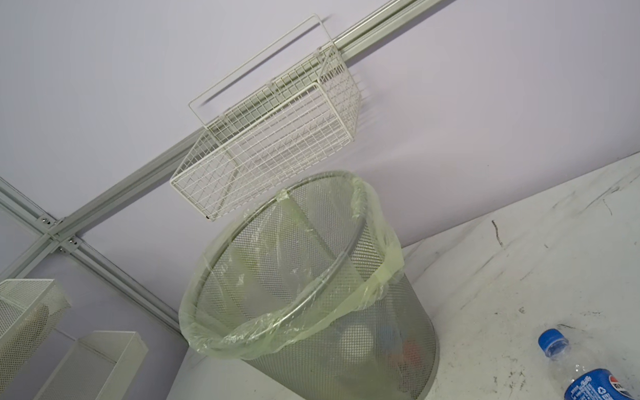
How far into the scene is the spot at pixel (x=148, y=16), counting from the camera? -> 57.6 cm
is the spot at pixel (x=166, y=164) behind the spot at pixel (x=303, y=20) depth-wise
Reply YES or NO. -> YES
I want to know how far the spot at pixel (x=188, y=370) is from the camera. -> 88.0 cm
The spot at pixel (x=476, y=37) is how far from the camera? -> 51.1 cm
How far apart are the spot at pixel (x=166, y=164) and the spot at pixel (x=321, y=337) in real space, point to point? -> 48.7 cm
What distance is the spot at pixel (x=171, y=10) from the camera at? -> 56.5 cm
